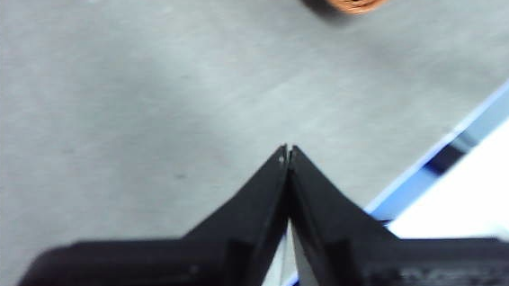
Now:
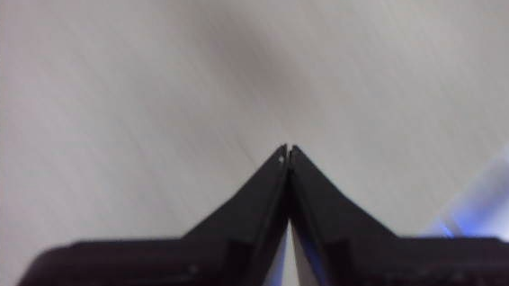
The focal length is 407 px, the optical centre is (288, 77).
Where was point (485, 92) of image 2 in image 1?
[373, 121]
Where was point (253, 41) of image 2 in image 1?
[188, 74]
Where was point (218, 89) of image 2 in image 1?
[155, 113]
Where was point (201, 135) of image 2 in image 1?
[137, 153]
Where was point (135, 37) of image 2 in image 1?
[78, 65]
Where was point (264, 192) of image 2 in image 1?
on the gripper
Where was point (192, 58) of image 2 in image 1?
[132, 85]
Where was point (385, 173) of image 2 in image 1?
hidden
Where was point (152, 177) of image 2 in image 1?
[87, 190]
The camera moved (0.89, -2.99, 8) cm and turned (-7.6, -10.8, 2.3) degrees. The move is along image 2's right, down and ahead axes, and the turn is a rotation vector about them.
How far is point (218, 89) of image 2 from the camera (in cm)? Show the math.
Same point in image 1: (155, 113)
Lens distortion: small
Without the rotation = (155, 113) rotated by (7.6, 10.8, -2.3) degrees = (237, 62)
Shift in y = 62 - 89 = -27 px
Pixels from centre = 62 - 77 = -15 px
Depth = (focal length · move down - pixels from centre · move ahead) / shift = (407 · (-2.99) - (-15) · 8) / (-27) = (-1216.93 - (-120)) / (-27) = -1096.93 / (-27) = 40.6 cm
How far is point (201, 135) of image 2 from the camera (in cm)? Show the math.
Same point in image 1: (137, 153)
Lens distortion: small
Without the rotation = (137, 153) rotated by (7.6, 10.8, -2.3) degrees = (223, 100)
Shift in y = 100 - 135 = -35 px
Pixels from centre = 100 - 77 = 23 px
Depth = (focal length · move down - pixels from centre · move ahead) / shift = (407 · (-2.99) - 23 · 8) / (-35) = (-1216.93 - 184) / (-35) = -1400.93 / (-35) = 40.0 cm
